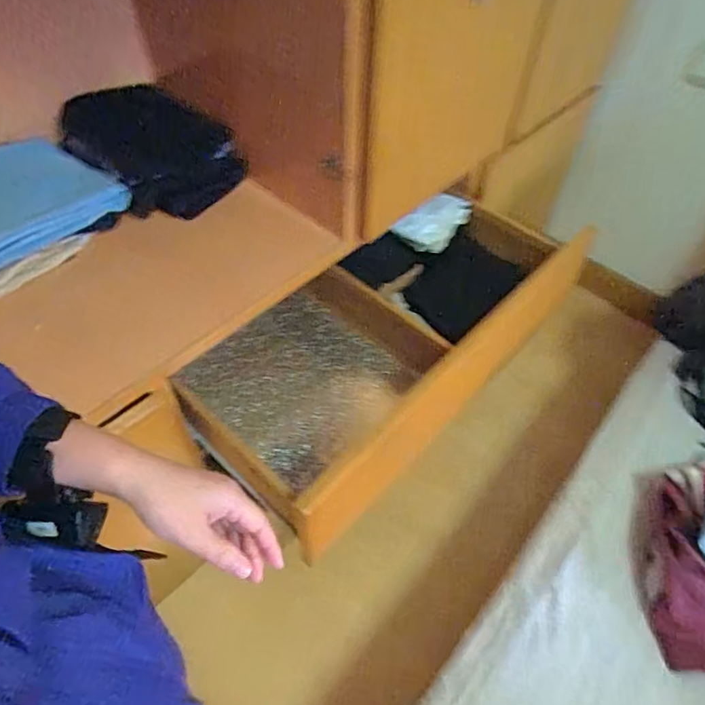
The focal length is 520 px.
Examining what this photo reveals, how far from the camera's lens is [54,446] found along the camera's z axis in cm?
37.0

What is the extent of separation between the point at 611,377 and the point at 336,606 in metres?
0.995

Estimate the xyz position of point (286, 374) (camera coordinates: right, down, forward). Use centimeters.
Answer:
(-12.8, 4.3, 100.6)

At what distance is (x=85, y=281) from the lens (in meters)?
0.982

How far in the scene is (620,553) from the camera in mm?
847

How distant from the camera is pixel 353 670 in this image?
104.7 cm

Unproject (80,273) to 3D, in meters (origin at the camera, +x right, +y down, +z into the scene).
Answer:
(-0.505, -0.146, 0.981)

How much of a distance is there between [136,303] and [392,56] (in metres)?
0.627

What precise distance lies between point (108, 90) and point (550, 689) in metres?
1.212

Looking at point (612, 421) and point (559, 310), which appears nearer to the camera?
point (612, 421)

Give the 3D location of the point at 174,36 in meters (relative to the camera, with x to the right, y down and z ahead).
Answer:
(-0.290, -0.517, 0.858)

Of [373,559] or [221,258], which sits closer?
[221,258]

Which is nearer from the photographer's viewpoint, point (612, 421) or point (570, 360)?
point (612, 421)

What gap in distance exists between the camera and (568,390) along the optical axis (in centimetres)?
145.3

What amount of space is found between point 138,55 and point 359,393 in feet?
2.301

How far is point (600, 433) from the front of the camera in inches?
43.89

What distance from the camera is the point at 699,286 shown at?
3.523 ft

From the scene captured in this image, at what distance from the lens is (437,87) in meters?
0.853

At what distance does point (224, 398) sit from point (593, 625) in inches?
28.70

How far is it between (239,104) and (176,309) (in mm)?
385

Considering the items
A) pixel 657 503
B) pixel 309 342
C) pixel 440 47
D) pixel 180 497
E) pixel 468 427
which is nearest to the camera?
pixel 180 497

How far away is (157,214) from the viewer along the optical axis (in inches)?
36.97

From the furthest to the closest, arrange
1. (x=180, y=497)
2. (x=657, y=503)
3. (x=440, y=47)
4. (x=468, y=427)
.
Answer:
(x=468, y=427) > (x=657, y=503) > (x=440, y=47) > (x=180, y=497)
